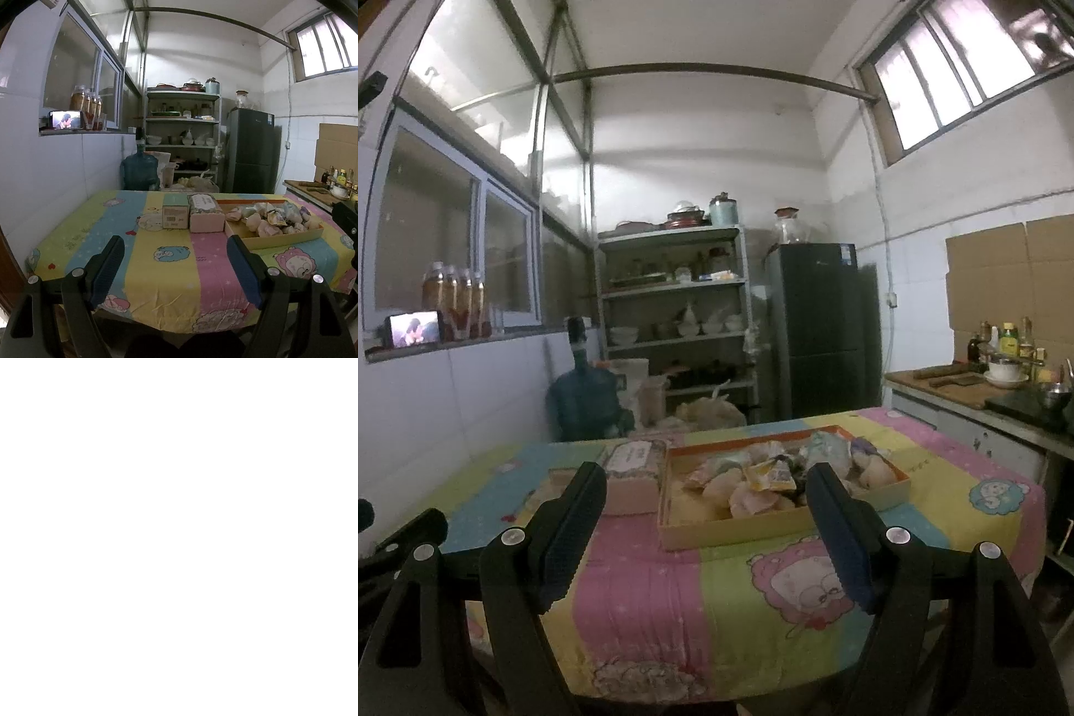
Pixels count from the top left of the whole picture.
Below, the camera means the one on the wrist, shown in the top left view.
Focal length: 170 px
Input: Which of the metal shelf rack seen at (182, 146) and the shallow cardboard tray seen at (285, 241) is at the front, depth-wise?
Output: the shallow cardboard tray
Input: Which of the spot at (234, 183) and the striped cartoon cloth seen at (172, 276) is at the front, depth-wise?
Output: the striped cartoon cloth seen at (172, 276)
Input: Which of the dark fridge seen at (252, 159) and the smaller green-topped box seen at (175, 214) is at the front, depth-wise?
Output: the smaller green-topped box
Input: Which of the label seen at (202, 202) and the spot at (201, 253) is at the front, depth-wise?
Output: the spot at (201, 253)
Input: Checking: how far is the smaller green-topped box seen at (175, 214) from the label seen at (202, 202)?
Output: approx. 9 centimeters
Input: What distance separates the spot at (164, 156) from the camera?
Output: approx. 159 centimeters
